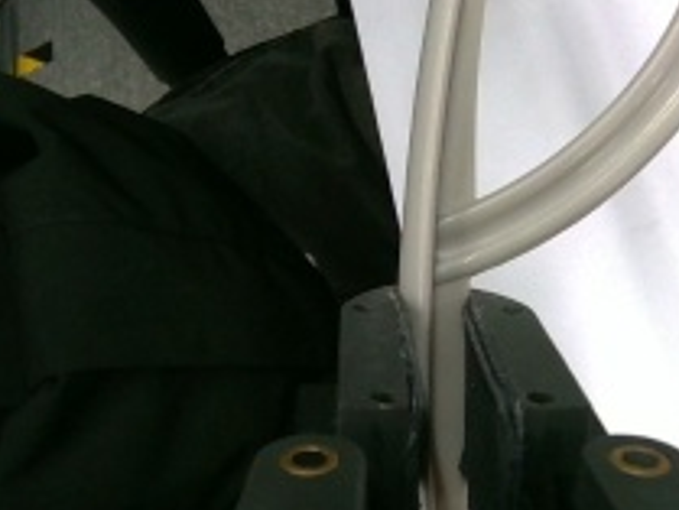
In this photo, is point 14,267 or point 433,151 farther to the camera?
point 14,267

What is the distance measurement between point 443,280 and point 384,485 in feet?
0.118

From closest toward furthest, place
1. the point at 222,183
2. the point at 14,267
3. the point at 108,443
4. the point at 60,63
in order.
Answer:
the point at 108,443
the point at 14,267
the point at 222,183
the point at 60,63

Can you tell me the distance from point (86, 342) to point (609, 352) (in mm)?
168

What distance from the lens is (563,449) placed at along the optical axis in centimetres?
7.4

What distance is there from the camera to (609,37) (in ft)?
0.713

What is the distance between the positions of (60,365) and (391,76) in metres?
0.147

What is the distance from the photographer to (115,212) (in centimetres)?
28.0

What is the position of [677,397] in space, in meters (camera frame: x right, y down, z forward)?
(0.089, 0.038, 0.180)

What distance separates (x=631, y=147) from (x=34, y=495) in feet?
0.659

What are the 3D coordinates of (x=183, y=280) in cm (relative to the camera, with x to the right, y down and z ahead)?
(-5.8, 1.0, 26.9)

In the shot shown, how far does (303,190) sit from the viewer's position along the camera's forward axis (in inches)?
14.10

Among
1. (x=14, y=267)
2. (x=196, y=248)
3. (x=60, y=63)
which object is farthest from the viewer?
(x=60, y=63)

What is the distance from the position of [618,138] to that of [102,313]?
0.645ft

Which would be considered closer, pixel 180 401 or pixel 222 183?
pixel 180 401

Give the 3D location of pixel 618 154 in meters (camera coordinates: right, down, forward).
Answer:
(0.040, -0.014, 0.099)

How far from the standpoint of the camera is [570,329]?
196mm

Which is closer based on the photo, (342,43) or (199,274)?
(199,274)

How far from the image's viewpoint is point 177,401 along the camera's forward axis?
0.237m

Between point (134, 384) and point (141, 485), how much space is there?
33mm

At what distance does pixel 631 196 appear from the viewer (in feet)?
0.658

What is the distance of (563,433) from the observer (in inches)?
2.91

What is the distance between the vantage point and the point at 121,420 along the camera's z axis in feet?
0.753
